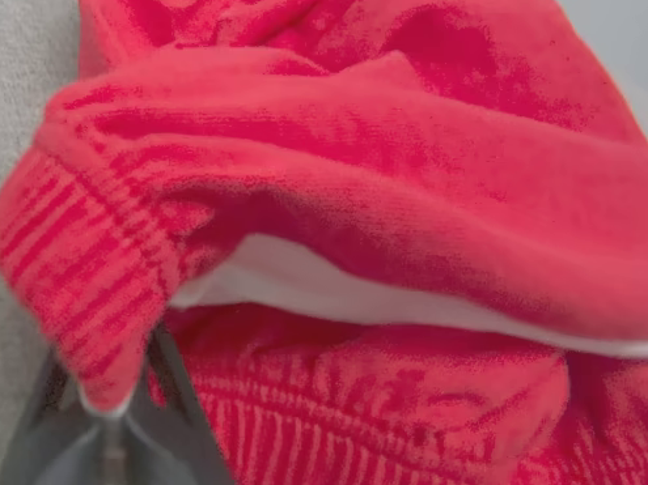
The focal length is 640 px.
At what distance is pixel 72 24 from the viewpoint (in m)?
0.193

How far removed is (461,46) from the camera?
19.2 cm

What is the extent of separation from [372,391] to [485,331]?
25 mm

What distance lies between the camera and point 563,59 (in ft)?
0.659

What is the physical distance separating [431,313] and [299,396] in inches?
1.05

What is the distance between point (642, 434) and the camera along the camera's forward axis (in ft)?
0.464

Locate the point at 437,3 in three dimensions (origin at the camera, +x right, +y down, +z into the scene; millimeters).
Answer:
(29, -64, 192)

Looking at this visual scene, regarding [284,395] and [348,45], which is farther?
[348,45]

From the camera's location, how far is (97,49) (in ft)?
0.527

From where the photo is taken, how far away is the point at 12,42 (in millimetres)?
169

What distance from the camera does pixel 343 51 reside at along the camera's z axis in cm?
19.3

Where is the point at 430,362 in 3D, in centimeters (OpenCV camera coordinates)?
(1.7, 2.1, 11.8)

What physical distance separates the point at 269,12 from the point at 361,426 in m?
0.129

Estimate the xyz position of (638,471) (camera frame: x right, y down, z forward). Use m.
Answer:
(0.057, 0.044, 0.138)

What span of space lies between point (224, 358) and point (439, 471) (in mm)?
39

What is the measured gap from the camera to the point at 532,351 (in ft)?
0.430

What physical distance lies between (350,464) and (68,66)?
0.133 meters

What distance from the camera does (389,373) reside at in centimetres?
11.5

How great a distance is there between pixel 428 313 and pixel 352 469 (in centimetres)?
3.0
